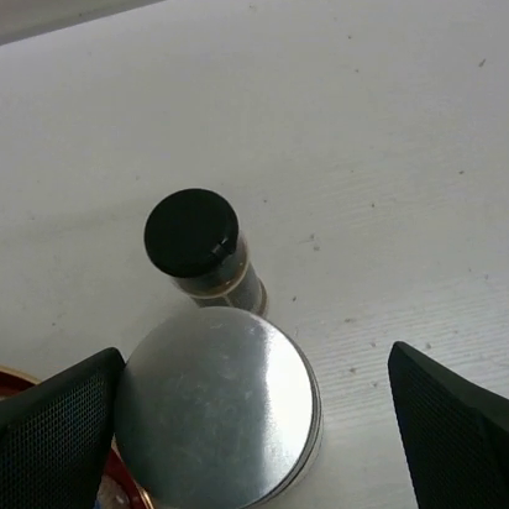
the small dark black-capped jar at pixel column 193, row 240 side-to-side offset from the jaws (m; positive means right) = -0.027
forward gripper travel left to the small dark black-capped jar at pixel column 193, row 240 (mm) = 65
